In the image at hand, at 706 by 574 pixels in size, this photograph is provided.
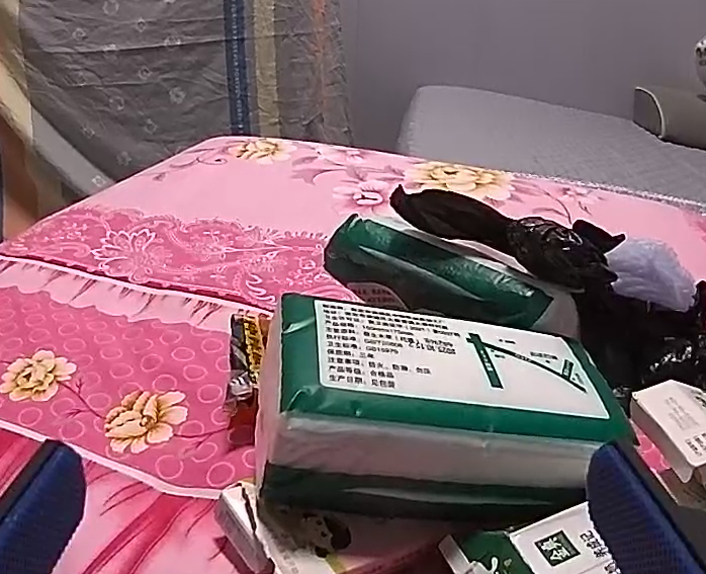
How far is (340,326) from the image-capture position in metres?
0.245

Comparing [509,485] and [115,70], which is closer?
[509,485]

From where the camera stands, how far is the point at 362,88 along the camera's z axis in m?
2.080

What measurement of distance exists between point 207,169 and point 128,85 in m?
1.078

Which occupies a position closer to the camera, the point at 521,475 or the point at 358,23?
the point at 521,475

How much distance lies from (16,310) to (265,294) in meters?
0.188

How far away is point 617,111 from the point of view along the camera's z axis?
78.64 inches

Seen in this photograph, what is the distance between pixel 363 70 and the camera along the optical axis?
6.715ft

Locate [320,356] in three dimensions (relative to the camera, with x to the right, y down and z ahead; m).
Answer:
(-0.012, 0.025, 0.225)

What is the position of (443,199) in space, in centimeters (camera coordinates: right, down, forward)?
(5.0, -4.8, 34.1)

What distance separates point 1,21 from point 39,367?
66.13 inches

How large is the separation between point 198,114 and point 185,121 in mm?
44

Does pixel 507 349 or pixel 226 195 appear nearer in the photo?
pixel 507 349

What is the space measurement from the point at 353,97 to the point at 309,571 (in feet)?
6.670

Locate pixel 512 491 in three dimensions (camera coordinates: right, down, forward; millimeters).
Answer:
(62, 80, 228)

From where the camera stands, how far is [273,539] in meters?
0.217

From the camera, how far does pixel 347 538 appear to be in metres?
0.226

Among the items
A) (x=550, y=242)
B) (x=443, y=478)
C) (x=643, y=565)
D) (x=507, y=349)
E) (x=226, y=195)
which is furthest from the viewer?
(x=226, y=195)

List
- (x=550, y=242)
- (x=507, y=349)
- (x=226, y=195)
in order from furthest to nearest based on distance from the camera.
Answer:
(x=226, y=195) > (x=550, y=242) > (x=507, y=349)

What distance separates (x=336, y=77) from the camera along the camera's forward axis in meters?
1.660

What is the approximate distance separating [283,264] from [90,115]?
140.4cm

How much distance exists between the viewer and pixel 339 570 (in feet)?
0.706

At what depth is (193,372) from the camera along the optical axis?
36.4 centimetres
